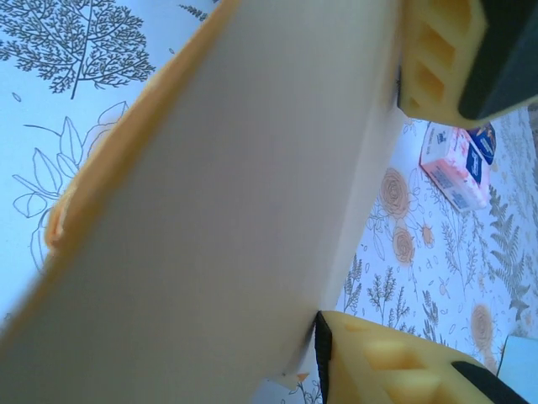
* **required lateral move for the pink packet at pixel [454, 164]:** Right.
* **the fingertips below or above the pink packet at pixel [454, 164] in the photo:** Below.
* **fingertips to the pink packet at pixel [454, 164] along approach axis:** 18.7 cm.
